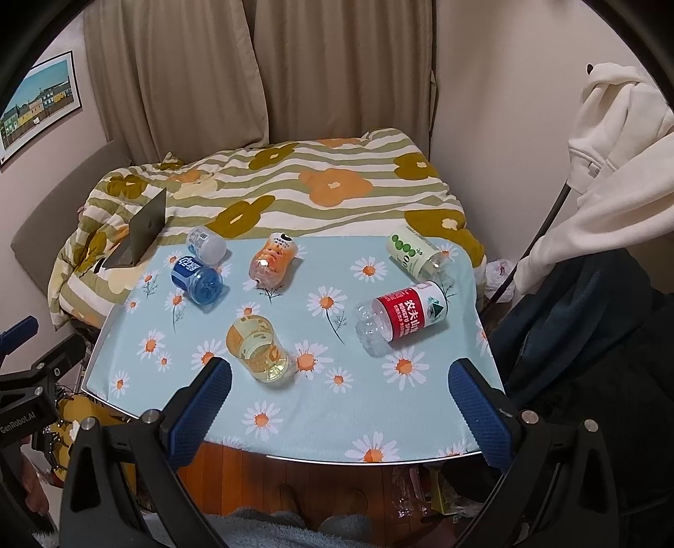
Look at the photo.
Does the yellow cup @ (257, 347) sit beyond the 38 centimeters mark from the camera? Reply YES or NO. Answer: NO
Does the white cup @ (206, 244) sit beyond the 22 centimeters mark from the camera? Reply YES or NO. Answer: YES
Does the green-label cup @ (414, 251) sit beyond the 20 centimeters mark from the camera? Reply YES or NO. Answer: YES
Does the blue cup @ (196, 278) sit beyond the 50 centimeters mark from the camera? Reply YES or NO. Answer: NO
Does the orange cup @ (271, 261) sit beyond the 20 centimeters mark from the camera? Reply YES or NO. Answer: YES
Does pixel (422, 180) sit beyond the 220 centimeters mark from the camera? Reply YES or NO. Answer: NO
